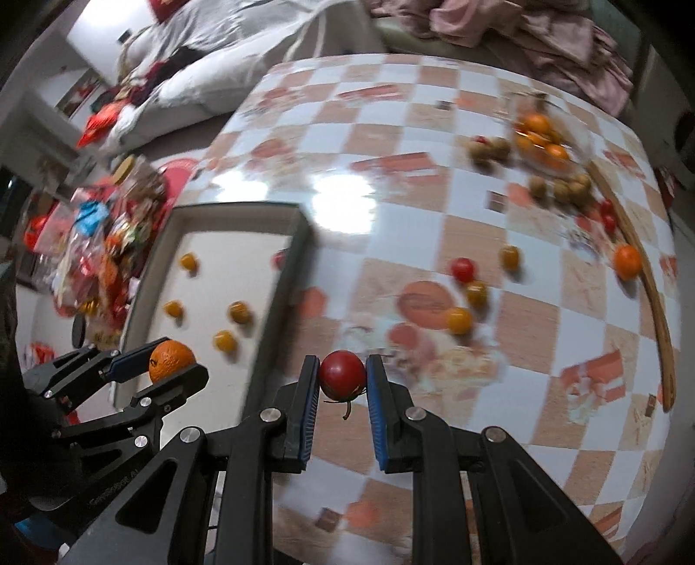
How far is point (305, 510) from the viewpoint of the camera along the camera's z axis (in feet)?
0.628

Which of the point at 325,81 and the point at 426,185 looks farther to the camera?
the point at 325,81

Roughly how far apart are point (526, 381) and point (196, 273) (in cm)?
36.7

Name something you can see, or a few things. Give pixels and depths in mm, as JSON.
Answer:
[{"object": "tomato", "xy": [342, 374], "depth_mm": 114}]

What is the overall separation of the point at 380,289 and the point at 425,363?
0.076m

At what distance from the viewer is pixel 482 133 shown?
25.6 centimetres

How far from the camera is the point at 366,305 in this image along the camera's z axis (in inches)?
9.24

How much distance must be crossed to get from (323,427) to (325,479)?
52 mm

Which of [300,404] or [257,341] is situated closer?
[300,404]

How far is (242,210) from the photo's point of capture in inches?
10.88

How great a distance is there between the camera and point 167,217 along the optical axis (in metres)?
0.295

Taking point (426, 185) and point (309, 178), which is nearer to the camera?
point (426, 185)

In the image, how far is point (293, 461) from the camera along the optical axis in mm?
65

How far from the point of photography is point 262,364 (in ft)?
0.718

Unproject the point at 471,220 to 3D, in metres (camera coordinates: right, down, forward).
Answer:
(0.127, -0.074, 0.232)

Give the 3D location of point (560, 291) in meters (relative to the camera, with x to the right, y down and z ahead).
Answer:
(0.208, -0.005, 0.190)

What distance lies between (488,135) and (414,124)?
0.321 feet

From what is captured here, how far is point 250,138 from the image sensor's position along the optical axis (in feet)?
1.153
